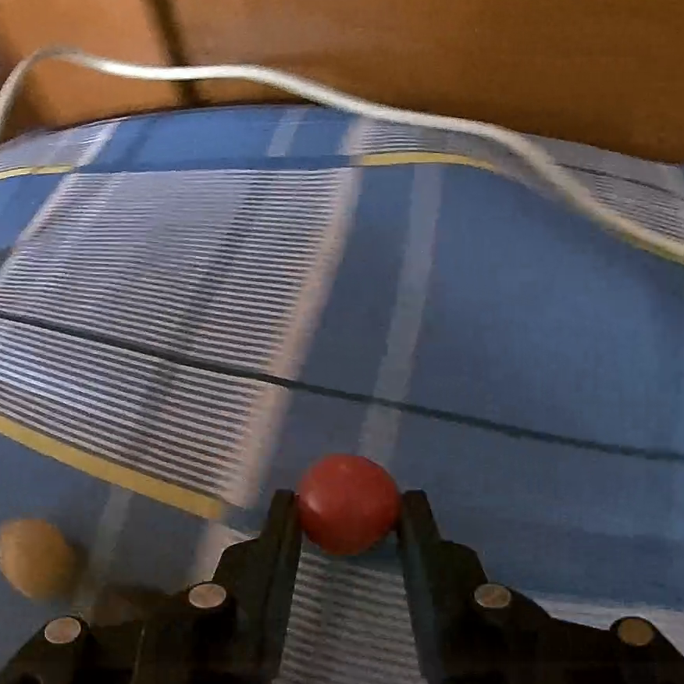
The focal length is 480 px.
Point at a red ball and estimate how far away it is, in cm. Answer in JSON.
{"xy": [347, 499], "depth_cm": 10.8}
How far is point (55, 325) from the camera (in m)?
0.18
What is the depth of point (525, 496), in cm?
13.2
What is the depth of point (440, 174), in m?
0.19
